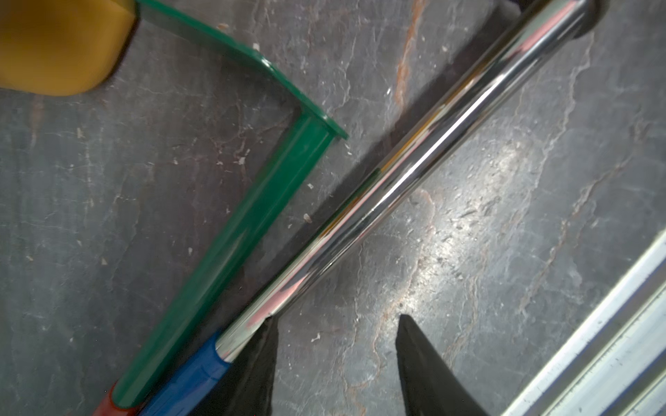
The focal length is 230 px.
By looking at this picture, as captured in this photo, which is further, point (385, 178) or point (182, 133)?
point (182, 133)

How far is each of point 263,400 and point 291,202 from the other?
9.2cm

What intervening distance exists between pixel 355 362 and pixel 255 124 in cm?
15.7

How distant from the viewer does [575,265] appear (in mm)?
126

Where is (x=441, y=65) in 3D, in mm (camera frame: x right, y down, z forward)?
(57, -70, 126)

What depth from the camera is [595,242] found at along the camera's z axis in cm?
12.3

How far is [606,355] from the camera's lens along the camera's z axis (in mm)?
129

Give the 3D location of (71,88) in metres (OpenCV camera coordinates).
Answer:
(-0.173, -0.070, 0.153)

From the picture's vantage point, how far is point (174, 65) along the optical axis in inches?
5.86

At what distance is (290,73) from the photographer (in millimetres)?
138

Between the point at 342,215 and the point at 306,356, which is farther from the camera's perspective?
the point at 306,356

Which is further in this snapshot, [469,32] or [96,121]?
[96,121]

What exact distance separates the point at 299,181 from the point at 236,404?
0.088 meters

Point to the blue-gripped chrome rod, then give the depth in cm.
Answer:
(415,162), 10.9 cm

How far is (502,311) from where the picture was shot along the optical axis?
134 millimetres

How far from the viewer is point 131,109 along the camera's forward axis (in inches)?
6.18

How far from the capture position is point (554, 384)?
0.135 metres

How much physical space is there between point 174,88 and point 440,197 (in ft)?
0.584
